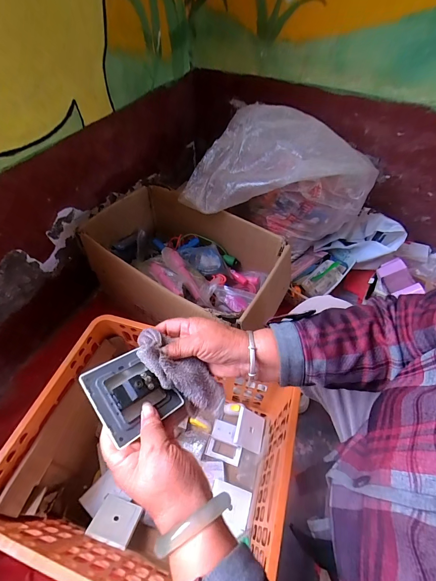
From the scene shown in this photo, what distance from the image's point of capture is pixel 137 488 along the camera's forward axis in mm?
246

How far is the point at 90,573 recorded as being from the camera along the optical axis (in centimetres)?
39.4

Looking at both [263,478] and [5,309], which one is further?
[5,309]

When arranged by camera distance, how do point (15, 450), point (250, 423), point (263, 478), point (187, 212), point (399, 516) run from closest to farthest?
point (399, 516)
point (15, 450)
point (263, 478)
point (250, 423)
point (187, 212)

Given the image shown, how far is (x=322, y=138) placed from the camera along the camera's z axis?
0.781m

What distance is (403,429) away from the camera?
24.4 centimetres

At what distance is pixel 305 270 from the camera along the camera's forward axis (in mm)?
1017

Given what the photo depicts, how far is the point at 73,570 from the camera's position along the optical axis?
391mm

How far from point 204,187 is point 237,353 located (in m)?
0.641

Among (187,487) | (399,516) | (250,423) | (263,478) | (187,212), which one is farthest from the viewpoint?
(187,212)

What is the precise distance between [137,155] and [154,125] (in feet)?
0.514

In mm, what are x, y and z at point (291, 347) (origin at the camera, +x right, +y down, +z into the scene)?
(85, 66, 327)

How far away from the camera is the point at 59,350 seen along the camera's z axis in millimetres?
948

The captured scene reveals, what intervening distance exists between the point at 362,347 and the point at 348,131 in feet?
3.045

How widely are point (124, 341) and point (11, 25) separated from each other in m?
0.704

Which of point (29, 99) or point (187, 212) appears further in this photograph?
point (187, 212)

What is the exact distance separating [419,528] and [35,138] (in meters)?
0.924

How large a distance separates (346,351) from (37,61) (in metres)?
0.874

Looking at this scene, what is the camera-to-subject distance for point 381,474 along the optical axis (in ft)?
0.784

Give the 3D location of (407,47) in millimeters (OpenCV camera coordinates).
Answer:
(477, -612, 708)

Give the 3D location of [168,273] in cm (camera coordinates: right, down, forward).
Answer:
(-13.9, -4.9, 79.4)

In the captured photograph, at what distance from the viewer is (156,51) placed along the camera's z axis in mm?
987
